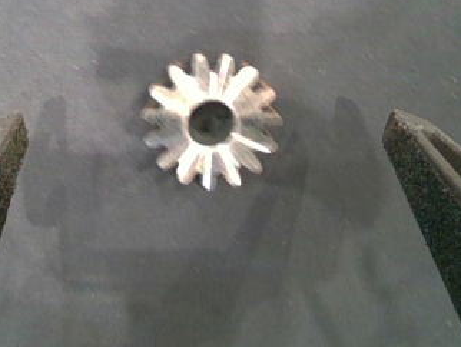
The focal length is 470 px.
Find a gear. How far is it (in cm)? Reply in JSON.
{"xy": [211, 115], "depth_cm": 14.8}
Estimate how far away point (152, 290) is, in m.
0.19
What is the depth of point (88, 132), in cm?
17.1
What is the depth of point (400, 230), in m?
0.17
